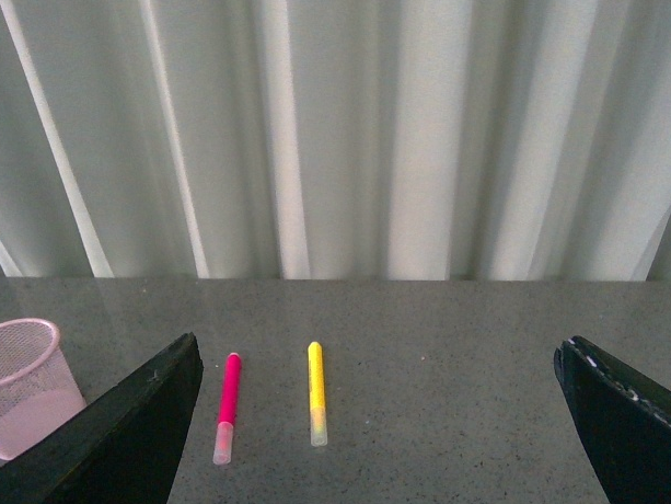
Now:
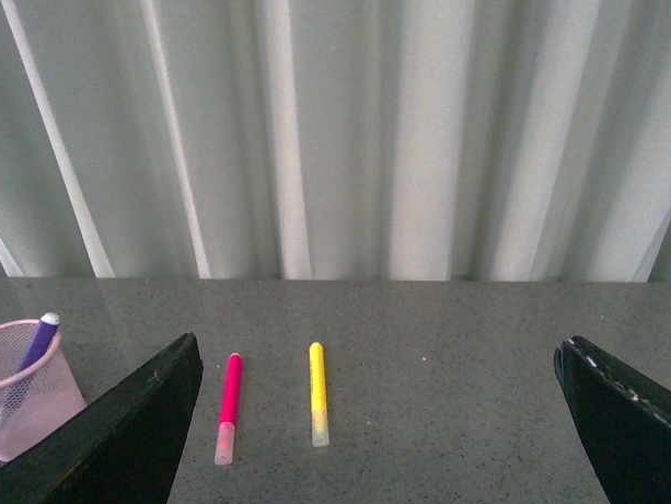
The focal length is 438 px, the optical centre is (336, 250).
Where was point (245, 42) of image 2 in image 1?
[243, 41]
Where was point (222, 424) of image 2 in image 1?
[221, 424]
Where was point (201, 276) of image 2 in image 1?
[200, 276]
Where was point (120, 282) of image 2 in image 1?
[119, 281]
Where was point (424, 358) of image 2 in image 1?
[422, 358]
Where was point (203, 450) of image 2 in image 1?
[201, 450]
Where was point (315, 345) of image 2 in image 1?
[314, 345]
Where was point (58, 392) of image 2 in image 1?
[58, 391]
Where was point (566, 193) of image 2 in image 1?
[564, 192]
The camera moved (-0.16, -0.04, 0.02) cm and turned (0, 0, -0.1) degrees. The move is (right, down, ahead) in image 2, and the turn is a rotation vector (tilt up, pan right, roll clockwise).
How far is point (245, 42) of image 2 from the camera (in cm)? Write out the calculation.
Match in image 1: (243, 41)
Lens distortion: small
With the camera's turn undone = (243, 41) rotated by (0, 0, 0.1) degrees = (243, 41)
Disparity in x = 243 - 245 = -2 px, too small to triangulate
Depth ≈ 52.6 cm
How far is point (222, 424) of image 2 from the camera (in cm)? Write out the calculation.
Match in image 1: (221, 424)
Lens distortion: small
With the camera's turn undone = (221, 424) rotated by (0, 0, 0.1) degrees = (221, 424)
Disparity in x = 221 - 222 = -1 px, too small to triangulate
Depth ≈ 41.2 cm
